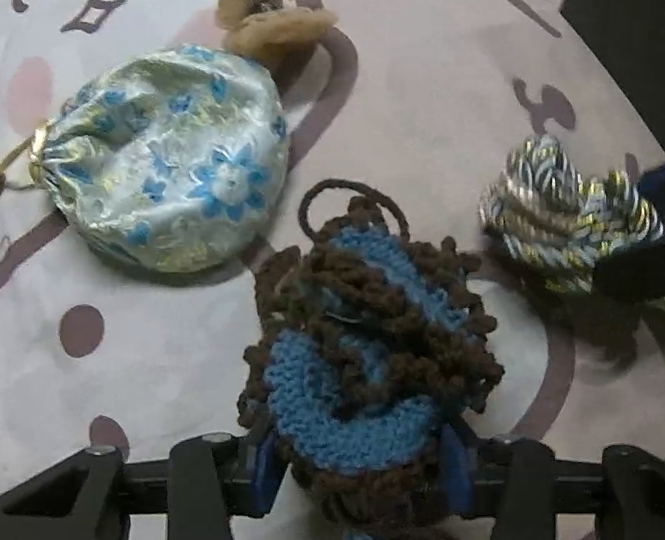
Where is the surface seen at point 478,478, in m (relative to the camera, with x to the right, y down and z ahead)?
(0.027, 0.039, 0.091)

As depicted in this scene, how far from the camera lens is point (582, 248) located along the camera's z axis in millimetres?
157

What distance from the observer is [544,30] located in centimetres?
22.5

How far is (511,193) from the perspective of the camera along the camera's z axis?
0.166 m

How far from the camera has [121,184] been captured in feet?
0.608

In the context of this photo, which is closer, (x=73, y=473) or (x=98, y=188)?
(x=73, y=473)

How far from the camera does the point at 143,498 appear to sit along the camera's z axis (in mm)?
89

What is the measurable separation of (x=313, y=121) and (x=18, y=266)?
0.457ft

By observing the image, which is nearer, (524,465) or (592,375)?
(524,465)

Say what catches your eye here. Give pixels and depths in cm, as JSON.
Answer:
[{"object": "bed", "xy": [433, 56], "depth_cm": 21.9}, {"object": "knitted blue-brown pouch", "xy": [369, 342], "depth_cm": 11.7}]

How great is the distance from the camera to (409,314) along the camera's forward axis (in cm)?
11.5

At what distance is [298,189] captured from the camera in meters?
0.200

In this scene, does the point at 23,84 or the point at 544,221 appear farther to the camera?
the point at 23,84

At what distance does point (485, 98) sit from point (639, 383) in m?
0.136

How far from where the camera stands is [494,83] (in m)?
0.215

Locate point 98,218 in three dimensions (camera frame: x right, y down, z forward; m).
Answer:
(-0.085, -0.019, 0.177)

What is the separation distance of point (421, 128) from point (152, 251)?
11.6 centimetres

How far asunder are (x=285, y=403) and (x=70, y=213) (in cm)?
11.7
